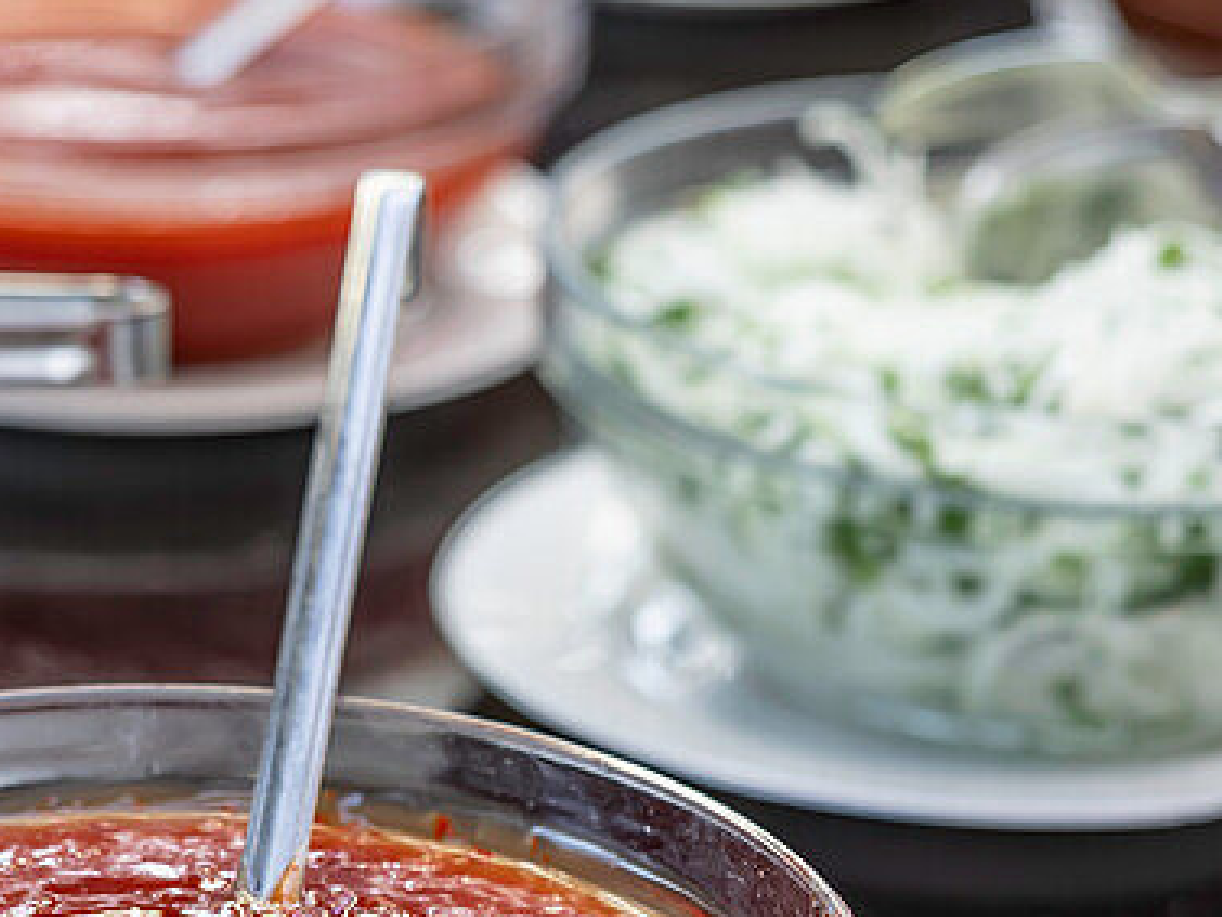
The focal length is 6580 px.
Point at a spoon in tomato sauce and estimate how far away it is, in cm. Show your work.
Position in the image: (333, 528)
Edge pixels: (268, 895), (394, 170)
Apparent size = √((394 - 268)² + (895 - 170)²) = 736 px
True size ≈ 10.3 cm
Distance from the camera = focal length · true size / apparent size = 6580 · 10.3 / 736 = 92.1 cm
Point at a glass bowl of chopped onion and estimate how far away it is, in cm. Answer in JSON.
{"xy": [1051, 421], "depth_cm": 108.3}
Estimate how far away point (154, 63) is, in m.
1.321
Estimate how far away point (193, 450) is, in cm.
125.2
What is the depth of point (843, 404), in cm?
109.4
